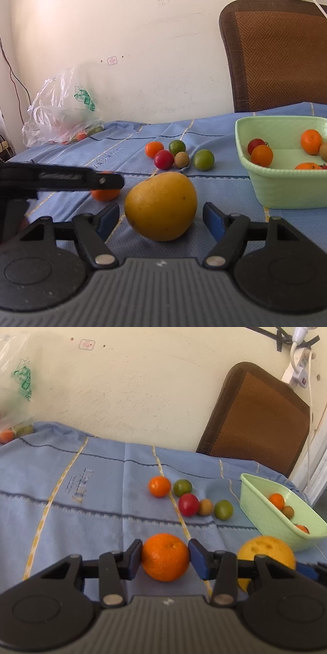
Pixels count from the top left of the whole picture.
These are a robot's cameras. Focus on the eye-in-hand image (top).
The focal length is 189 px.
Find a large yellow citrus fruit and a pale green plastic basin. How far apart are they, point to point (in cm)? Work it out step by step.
Large yellow citrus fruit: pixel (160, 205), depth ≈ 12.2 cm
Pale green plastic basin: pixel (298, 186), depth ≈ 12.4 cm
Gap across the image ≈ 11.4 cm
Depth gap = 12.4 − 12.2 = 0.2 cm
Straight-line distance = √(gap across the image² + depth gap²) = √(11.4² + 0.2²) = 11.4 cm
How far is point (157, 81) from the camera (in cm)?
46.8
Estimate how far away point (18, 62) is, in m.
0.61
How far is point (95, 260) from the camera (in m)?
0.06
